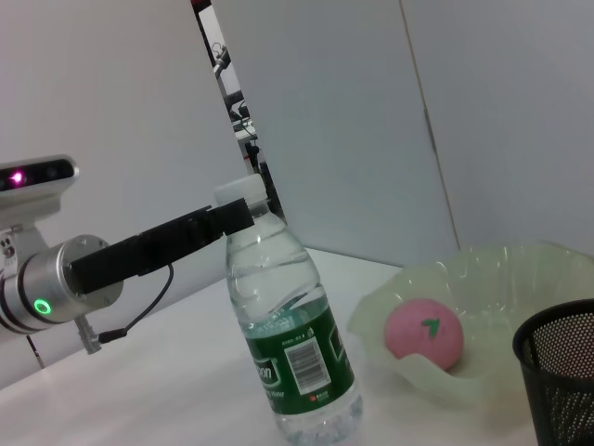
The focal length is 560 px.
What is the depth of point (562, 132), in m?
0.475
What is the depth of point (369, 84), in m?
0.644
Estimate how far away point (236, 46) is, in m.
0.861
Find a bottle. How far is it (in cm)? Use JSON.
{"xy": [292, 348], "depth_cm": 39.1}
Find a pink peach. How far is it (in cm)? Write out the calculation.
Pixel: (424, 334)
Endpoints: (386, 322), (463, 340)
Apparent size = √((463 - 386)² + (340 - 322)²) = 79 px
Actual size ≈ 6.6 cm
Depth = focal length · actual size / apparent size = 560 · 6.6 / 79 = 46.8 cm
